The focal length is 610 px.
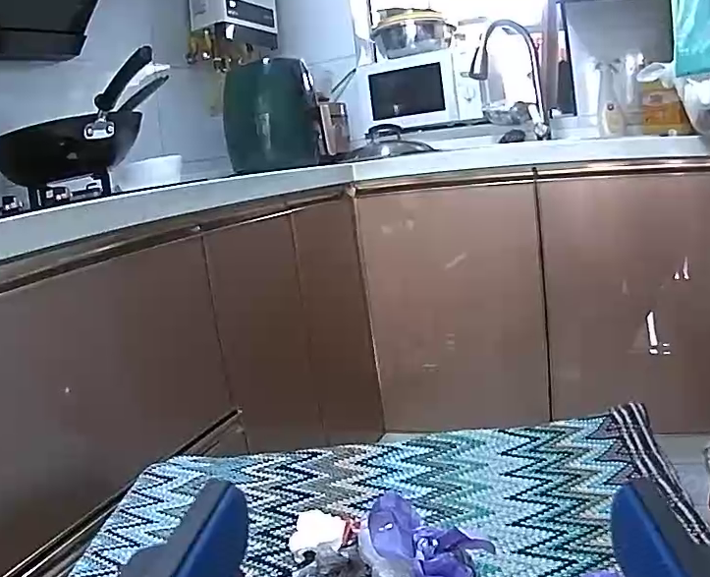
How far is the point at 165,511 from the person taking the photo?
1.971 feet

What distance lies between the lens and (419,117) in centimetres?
190.2

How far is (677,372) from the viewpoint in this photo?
126.7 cm

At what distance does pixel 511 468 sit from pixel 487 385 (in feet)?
2.925

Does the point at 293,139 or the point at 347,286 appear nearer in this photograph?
the point at 347,286

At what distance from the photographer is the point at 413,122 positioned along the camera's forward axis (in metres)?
1.903

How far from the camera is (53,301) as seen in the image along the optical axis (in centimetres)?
67.2

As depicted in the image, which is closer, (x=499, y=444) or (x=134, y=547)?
(x=134, y=547)

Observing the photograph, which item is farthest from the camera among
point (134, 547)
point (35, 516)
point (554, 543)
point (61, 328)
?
point (61, 328)

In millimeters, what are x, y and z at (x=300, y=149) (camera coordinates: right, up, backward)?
(-147, 366, -1568)

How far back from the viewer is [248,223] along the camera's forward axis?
1078mm

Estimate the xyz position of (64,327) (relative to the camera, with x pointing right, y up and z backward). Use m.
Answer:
(-0.363, -0.044, -0.687)

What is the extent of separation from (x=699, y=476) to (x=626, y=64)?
1219 mm

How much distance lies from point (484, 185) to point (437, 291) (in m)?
0.285

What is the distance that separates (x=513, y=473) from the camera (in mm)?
584

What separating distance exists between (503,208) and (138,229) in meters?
0.844

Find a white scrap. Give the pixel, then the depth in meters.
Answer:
(317, 531), 0.516 meters

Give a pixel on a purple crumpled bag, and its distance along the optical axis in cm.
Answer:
(420, 539), 41.9 cm

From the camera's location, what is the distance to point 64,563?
0.627m
